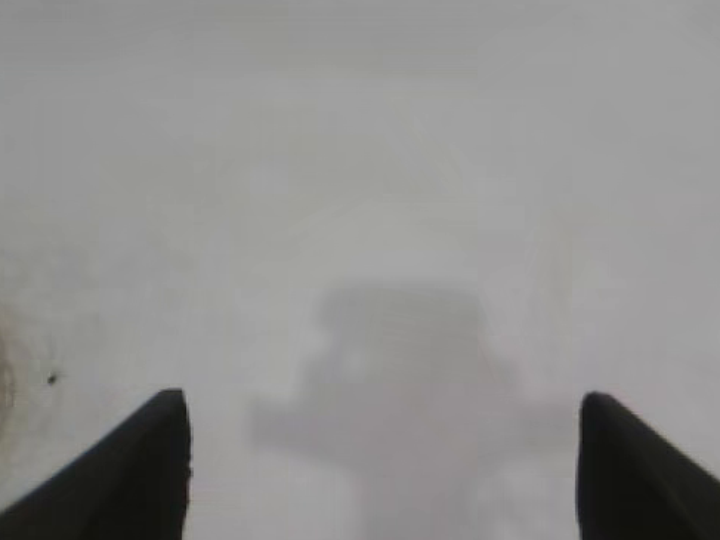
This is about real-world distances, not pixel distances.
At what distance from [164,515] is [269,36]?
35.5 centimetres

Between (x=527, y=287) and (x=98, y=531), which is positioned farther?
(x=527, y=287)

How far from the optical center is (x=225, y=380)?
39.9 cm

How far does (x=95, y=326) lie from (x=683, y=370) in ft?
1.012

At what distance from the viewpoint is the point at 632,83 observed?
0.421m

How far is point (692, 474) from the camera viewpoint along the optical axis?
9.5cm

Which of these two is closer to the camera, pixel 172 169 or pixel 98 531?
pixel 98 531

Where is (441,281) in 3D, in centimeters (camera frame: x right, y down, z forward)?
(4.4, 0.6, 40.4)

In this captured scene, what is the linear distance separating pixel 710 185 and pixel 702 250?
37mm

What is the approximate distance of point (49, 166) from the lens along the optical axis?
0.418 metres

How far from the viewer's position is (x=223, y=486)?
39.5 cm

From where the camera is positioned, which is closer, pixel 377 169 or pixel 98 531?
pixel 98 531

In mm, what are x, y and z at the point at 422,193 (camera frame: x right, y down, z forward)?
(34, -42, 409)

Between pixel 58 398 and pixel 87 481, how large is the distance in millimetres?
334

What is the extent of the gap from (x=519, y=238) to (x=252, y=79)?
171 mm

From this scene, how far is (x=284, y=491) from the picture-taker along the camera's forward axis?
0.394m

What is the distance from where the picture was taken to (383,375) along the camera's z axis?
0.397 metres

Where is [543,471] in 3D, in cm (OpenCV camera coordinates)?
(9.5, 10.4, 39.3)

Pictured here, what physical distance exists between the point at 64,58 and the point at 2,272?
12.3 centimetres

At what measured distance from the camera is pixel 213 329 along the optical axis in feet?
1.319

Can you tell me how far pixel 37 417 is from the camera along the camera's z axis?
401mm
